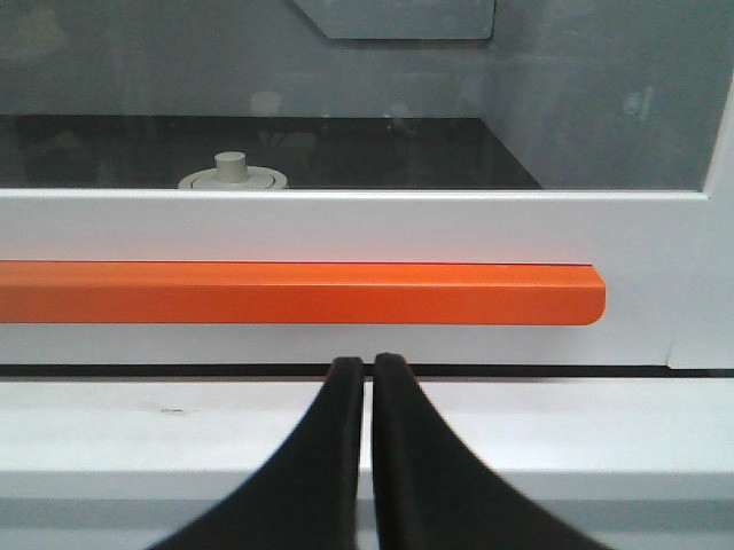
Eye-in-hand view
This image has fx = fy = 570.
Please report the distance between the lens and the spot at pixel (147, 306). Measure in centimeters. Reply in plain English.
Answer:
The spot at pixel (147, 306) has a depth from the camera of 28.3 centimeters.
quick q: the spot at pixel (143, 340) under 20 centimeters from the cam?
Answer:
no
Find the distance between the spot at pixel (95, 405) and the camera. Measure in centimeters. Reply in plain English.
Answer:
The distance from the camera to the spot at pixel (95, 405) is 30.3 centimeters.
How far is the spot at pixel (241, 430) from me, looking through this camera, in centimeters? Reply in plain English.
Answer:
The spot at pixel (241, 430) sits 29.2 centimeters from the camera.
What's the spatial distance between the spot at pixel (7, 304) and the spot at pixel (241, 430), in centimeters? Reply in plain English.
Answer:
A string stretched from the spot at pixel (7, 304) to the spot at pixel (241, 430) would measure 13.2 centimeters.
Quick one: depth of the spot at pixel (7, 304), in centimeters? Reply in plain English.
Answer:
Along the camera's viewing axis, the spot at pixel (7, 304) is 28.2 centimeters out.
